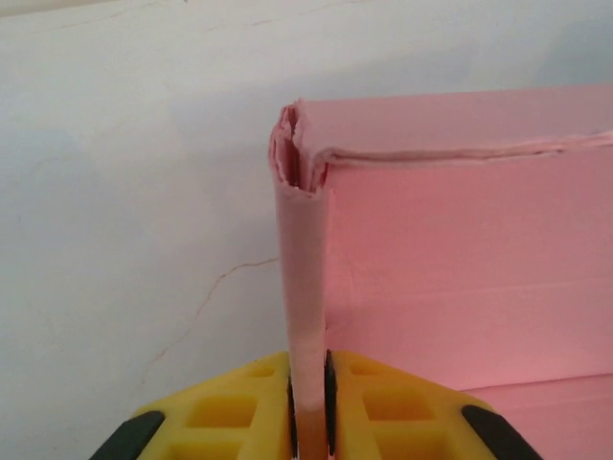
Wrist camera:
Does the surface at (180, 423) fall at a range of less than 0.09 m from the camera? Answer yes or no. yes
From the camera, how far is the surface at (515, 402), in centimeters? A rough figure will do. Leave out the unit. 18
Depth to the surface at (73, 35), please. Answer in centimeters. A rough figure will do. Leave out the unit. 32
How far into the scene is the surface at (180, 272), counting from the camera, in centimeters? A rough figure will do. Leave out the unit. 21
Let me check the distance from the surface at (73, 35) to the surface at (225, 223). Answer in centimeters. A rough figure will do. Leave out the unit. 24
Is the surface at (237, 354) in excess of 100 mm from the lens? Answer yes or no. yes
